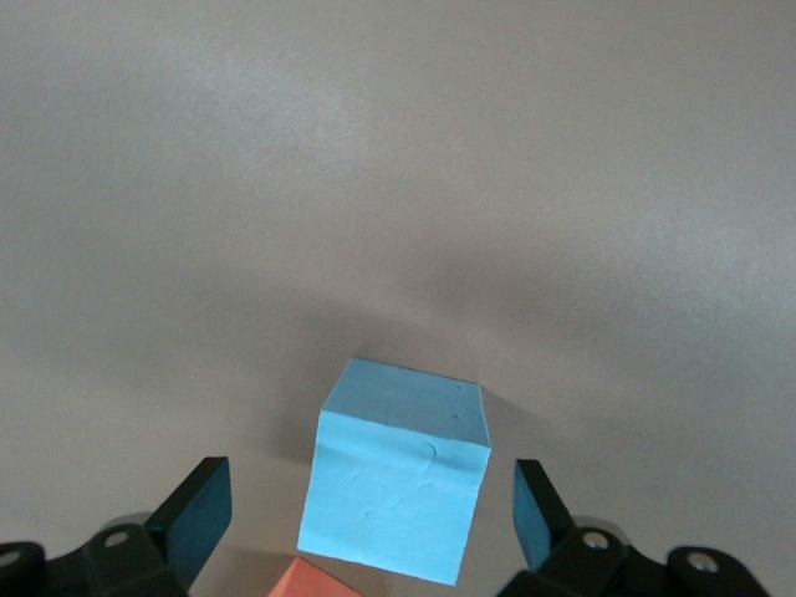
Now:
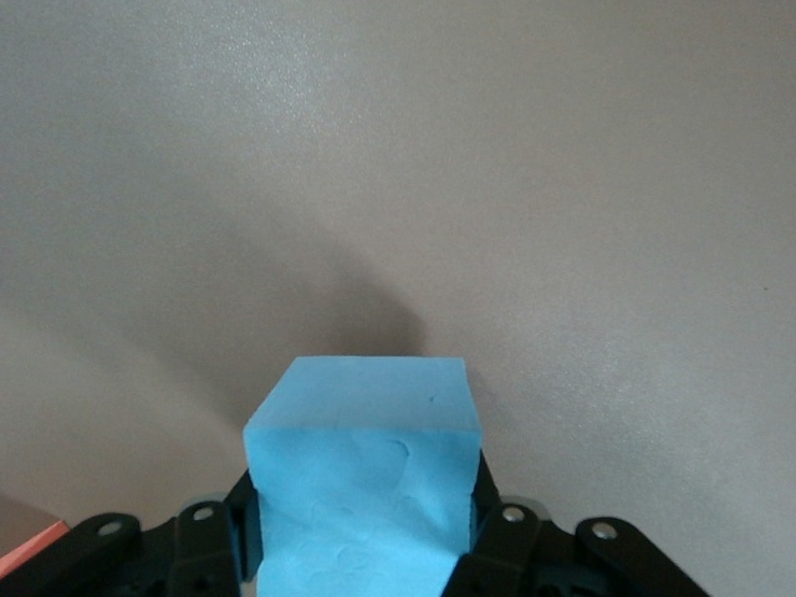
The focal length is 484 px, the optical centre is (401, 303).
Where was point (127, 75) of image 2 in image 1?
[206, 182]
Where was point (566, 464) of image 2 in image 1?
[719, 361]
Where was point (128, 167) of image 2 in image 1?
[236, 256]
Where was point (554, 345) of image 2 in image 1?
[663, 256]
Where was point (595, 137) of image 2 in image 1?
[628, 47]
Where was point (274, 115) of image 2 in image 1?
[333, 161]
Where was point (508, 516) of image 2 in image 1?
on the gripper
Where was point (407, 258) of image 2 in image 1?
[495, 233]
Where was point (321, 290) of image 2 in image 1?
[431, 292]
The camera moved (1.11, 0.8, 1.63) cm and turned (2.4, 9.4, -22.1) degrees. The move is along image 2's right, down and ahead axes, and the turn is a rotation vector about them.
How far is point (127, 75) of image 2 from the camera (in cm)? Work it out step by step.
Same point in image 1: (206, 182)
Lens distortion: small
With the camera's turn undone = (206, 182) rotated by (-2.4, -9.4, 22.1) degrees = (174, 111)
Parallax in x = 174 - 127 = 47 px
Pixels from centre = 174 - 401 = -227 px
Depth = (focal length × move right - pixels from centre × move ahead) / parallax = (484 × 1.11 - (-227) × 1.63) / 47 = (537.24 - (-370.01)) / 47 = 907.25 / 47 = 19.3 cm
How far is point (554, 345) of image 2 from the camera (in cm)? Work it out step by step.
Same point in image 1: (663, 256)
Lens distortion: small
With the camera's turn undone = (663, 256) rotated by (-2.4, -9.4, 22.1) degrees = (565, 359)
Parallax in y = 359 - 345 = 14 px
Pixels from centre = 359 - 303 = 56 px
Depth = (focal length × move down - pixels from centre × move ahead) / parallax = (484 × 0.8 - 56 × 1.63) / 14 = (387.2 - 91.28) / 14 = 295.92 / 14 = 21.1 cm
